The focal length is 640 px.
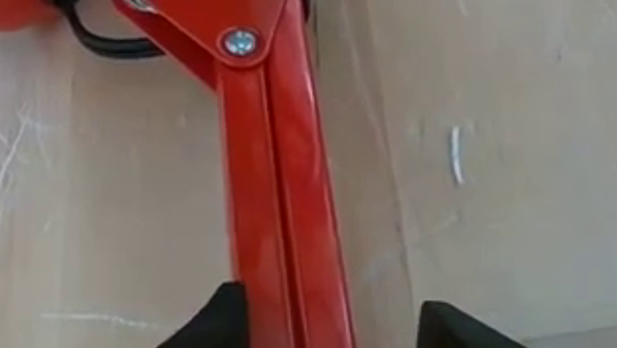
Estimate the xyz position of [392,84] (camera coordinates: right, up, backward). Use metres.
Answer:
(0.019, 0.020, -0.151)

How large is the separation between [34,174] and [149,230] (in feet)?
0.13

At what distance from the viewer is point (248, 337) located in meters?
0.10

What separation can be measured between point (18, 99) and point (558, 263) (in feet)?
0.48

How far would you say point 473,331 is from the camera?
0.09 metres

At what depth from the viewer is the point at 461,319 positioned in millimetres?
95

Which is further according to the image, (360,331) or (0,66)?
(0,66)

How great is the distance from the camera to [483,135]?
0.14 m

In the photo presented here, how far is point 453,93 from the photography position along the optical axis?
0.476 ft

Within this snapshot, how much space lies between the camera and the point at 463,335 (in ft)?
0.29

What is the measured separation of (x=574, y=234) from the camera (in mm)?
124

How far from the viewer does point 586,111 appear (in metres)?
0.13

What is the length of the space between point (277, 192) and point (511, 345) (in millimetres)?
48

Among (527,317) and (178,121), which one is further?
(178,121)

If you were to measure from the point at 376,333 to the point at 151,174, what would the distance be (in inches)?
2.66

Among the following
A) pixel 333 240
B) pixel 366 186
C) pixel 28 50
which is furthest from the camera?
pixel 28 50

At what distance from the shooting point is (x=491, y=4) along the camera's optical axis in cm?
15.2

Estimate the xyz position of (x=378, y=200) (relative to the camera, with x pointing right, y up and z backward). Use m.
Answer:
(0.015, -0.006, -0.139)

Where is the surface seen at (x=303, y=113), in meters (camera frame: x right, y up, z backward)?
(-0.001, 0.011, -0.122)

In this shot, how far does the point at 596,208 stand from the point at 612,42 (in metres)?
0.04

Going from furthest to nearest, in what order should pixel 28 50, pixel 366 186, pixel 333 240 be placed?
pixel 28 50
pixel 366 186
pixel 333 240
